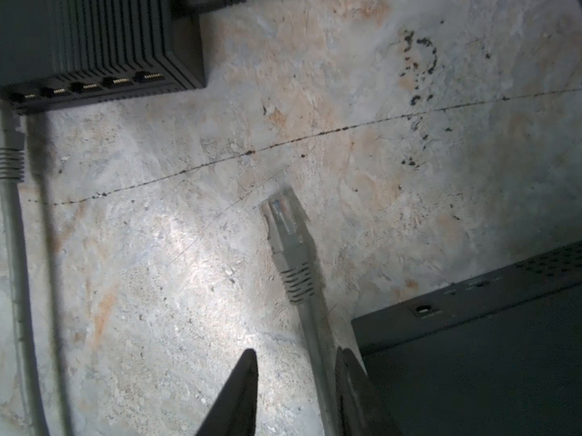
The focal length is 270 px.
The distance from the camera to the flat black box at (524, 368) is 3.6 inches.
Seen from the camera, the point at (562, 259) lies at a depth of 4.0 inches.
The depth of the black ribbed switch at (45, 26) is 4.1 inches.
